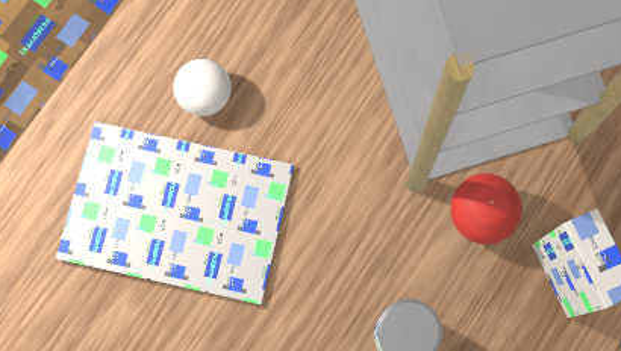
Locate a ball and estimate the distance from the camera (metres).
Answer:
(202, 86), 1.156 metres

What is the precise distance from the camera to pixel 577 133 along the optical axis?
1.160 m

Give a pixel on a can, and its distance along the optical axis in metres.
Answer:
(408, 333), 1.041 metres

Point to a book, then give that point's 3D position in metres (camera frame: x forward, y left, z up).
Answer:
(176, 212), at (1.187, 0.154, -0.042)

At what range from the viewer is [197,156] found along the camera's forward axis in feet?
3.931

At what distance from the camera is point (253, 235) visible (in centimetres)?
117.9

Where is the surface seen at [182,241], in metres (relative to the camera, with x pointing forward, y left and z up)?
(1.180, 0.146, -0.075)

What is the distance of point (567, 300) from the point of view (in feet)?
3.688

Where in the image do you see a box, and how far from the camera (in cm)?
[585, 265], 99.3 cm

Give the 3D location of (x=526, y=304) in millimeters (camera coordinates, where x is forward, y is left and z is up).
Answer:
(1163, -245, -147)

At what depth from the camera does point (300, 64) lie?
1225 millimetres

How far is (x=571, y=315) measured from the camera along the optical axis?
3.718 ft

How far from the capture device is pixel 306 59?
122.6 centimetres

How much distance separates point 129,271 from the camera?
1.176 metres
